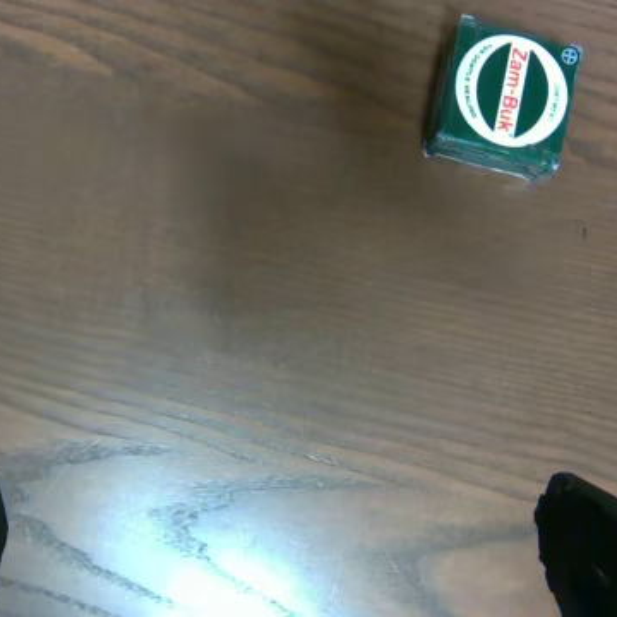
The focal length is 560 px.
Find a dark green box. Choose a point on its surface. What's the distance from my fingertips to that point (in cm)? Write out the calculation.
Where the fingertips would meet: pixel (261, 507), depth ≈ 9.5 cm
Dark green box: pixel (504, 100), depth ≈ 26.6 cm
Forward = object depth - fingertip depth = 26.6 - 9.5 = 17.1 cm
Right of the fingertips ≈ 11.5 cm
Down from the fingertips ≈ -13.5 cm
Total distance = √(forward² + right² + down²) = √(17.1² + 11.5² + (-13.5)²) = 24.6 cm
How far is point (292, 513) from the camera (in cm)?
27.6
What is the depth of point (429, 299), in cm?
28.5
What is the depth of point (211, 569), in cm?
27.3
